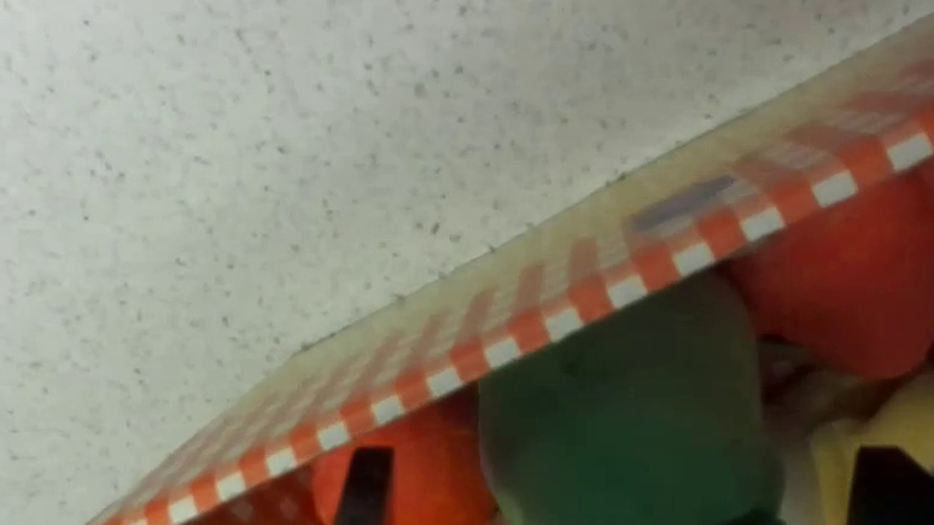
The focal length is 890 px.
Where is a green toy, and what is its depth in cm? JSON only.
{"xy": [623, 441], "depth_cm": 15.3}
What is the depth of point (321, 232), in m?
0.233
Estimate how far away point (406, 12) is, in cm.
20.5
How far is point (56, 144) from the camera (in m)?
0.222
